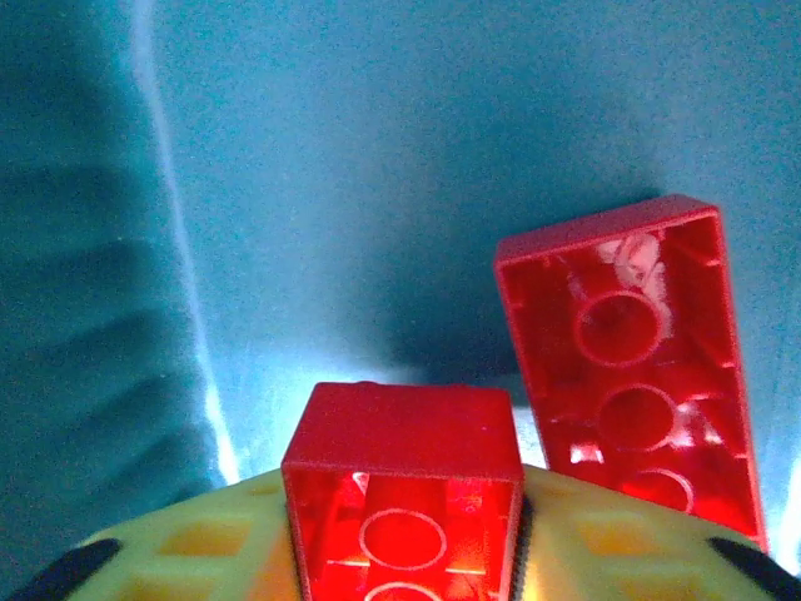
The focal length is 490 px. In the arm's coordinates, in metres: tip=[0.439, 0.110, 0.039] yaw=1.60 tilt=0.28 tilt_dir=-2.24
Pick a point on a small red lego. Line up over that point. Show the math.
Small red lego: pixel (401, 432)
Where the gripper would land: (409, 487)
Gap right in the picture ≈ 0.002 m
Gap up in the picture ≈ 0.020 m
Picture right, in the arm's axes = (cos(yaw), sin(yaw)) = (cos(1.60), sin(1.60)) = (-0.029, 1.000)
Picture up, in the arm's axes = (-sin(yaw), cos(yaw)) = (-1.000, -0.029)
Move = gap right × picture right + gap up × picture up = 0.002 × (-0.029, 1.000) + 0.020 × (-1.000, -0.029) = (-0.020, 0.001) m
Goal = tip + move = (0.439, 0.110) + (-0.020, 0.001) = (0.419, 0.111) m
Distance to move = √((-0.020)² + 0.001²) = 0.02002 m
Lined up before moving (within 0.02 m)? 0.02002 ≥ 0.02, so no
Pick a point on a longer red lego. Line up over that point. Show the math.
Longer red lego: pixel (632, 369)
Where the gripper would land: (409, 487)
Gap right in the picture ≈ 0.038 m
Gap up in the picture ≈ 0.025 m
Picture right, in the arm's axes = (cos(yaw), sin(yaw)) = (cos(1.60), sin(1.60)) = (-0.029, 1.000)
Picture up, in the arm's axes = (-sin(yaw), cos(yaw)) = (-1.000, -0.029)
Move = gap right × picture right + gap up × picture up = 0.038 × (-0.029, 1.000) + 0.025 × (-1.000, -0.029) = (-0.026, 0.037) m
Goal = tip + move = (0.439, 0.110) + (-0.026, 0.037) = (0.413, 0.147) m
Distance to move = √((-0.026)² + 0.037²) = 0.045 m
Lined up before moving (within 0.02 m)? 0.045 ≥ 0.02, so no
